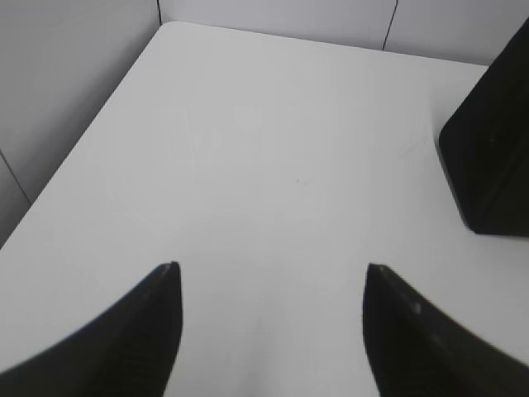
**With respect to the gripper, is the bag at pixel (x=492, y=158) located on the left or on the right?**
With the gripper as reference, the bag at pixel (x=492, y=158) sits to the right.

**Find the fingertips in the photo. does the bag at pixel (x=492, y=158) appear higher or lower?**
In the photo, the bag at pixel (x=492, y=158) appears higher than the fingertips.

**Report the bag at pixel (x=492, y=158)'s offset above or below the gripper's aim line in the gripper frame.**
The up/down move of the end effector in its own frame that lines it up with the bag at pixel (x=492, y=158) is 52 millimetres down.

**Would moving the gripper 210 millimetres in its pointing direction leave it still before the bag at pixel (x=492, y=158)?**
Yes

